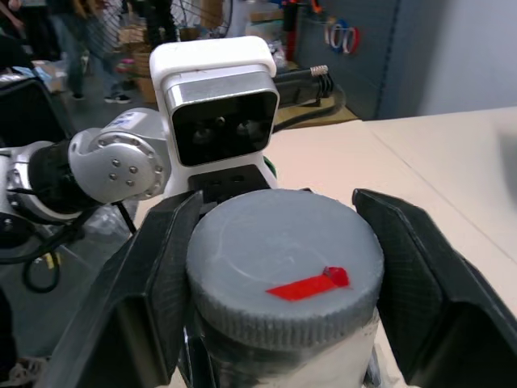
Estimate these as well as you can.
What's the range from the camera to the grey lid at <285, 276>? Approximately 2.7 inches.
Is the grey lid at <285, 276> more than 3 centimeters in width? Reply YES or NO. YES.
